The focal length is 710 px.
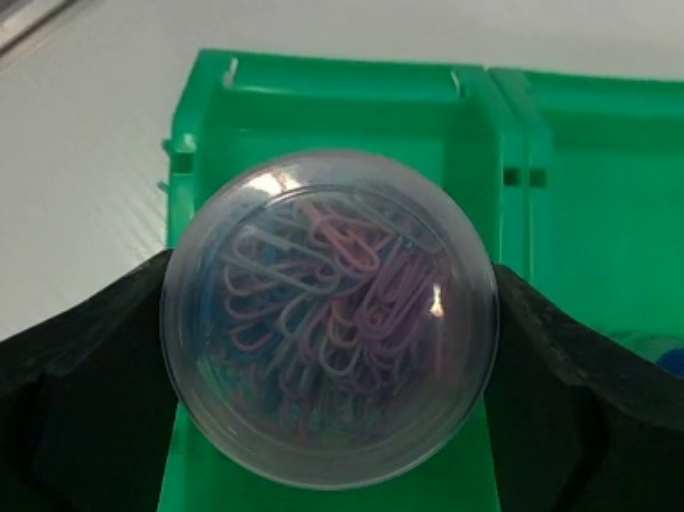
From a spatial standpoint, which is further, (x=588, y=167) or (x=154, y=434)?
(x=588, y=167)

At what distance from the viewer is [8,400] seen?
76 millimetres

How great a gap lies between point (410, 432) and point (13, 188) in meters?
0.240

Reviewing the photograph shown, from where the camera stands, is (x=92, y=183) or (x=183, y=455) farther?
(x=92, y=183)

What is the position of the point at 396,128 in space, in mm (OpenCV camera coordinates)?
(24, -55, 299)

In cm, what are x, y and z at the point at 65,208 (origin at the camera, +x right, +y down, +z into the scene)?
(-11.9, -2.1, 30.5)

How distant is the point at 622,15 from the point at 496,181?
15.8 cm

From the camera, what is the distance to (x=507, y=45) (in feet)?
1.083

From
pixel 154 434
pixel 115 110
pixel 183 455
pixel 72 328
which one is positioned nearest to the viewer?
pixel 72 328

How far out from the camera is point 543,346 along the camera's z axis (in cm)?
9.7

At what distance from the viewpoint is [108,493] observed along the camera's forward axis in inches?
4.12

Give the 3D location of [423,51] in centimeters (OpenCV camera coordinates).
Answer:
(3.9, -9.7, 32.6)

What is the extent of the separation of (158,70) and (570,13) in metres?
0.200

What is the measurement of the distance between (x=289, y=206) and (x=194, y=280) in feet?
0.071

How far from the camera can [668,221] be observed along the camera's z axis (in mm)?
327

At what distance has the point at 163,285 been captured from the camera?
0.130 meters

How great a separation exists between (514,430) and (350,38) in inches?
9.74

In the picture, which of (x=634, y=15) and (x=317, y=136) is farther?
(x=634, y=15)

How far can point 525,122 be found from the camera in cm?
25.2

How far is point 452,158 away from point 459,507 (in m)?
0.139

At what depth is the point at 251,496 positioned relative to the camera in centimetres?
23.3

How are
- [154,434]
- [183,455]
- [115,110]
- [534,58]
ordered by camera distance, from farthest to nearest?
[534,58]
[115,110]
[183,455]
[154,434]

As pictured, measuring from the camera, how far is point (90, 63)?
1.017 feet
